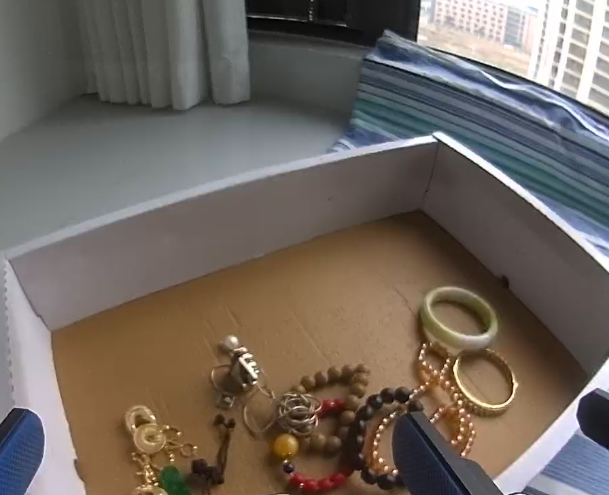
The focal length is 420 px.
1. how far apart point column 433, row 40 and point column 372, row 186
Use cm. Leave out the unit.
49.2
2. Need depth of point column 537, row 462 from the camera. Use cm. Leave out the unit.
18.2
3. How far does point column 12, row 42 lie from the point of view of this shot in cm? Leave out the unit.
60.5
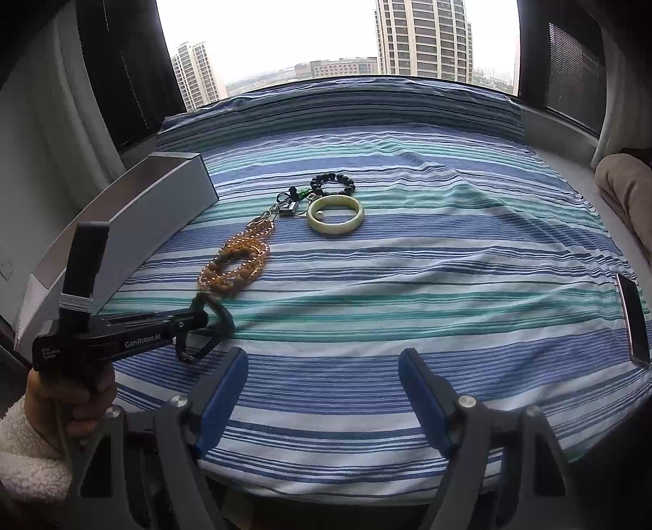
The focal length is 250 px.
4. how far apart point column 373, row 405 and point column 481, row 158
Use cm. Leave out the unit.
53.6
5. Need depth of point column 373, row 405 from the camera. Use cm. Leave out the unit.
18.4
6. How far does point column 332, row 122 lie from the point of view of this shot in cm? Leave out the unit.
59.4
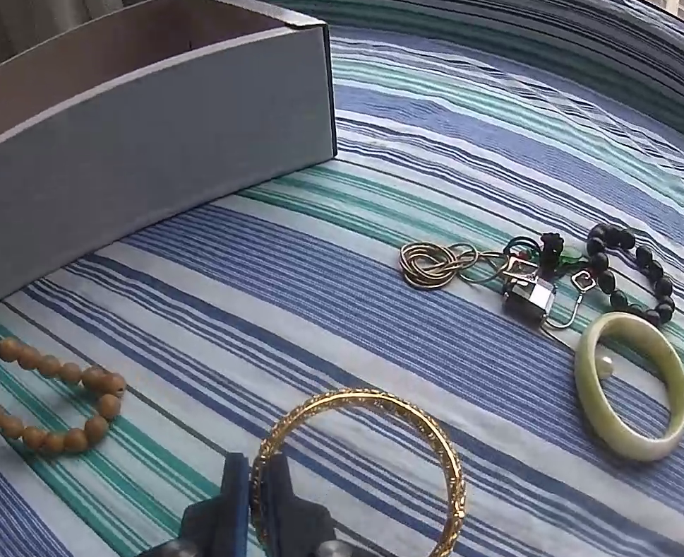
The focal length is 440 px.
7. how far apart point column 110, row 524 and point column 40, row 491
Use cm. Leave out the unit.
4.2
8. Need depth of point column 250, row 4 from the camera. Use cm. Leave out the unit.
27.9
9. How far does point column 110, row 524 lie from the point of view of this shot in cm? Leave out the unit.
13.8
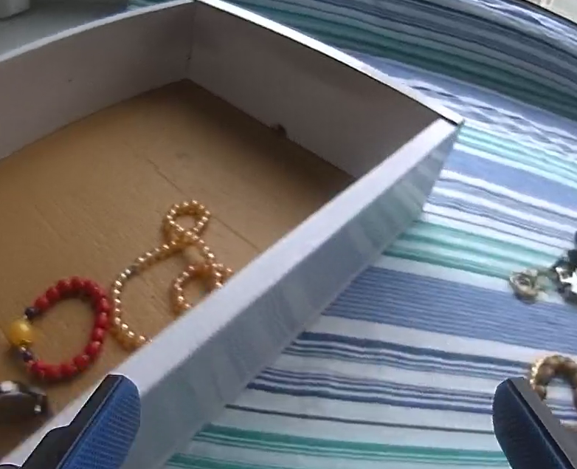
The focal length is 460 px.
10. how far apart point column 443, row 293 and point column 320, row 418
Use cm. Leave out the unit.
14.6
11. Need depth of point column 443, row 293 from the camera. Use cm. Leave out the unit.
33.8
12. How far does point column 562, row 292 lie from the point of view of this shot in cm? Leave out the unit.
36.0
